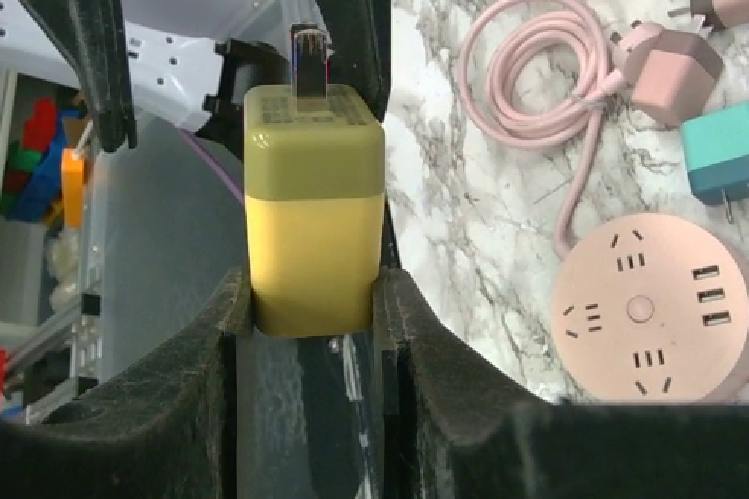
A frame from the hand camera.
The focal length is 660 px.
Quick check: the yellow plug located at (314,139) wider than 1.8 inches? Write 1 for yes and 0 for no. 0
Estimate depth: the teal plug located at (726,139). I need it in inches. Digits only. 13.7
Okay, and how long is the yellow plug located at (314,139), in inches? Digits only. 1.8
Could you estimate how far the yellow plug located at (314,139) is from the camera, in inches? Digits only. 4.7
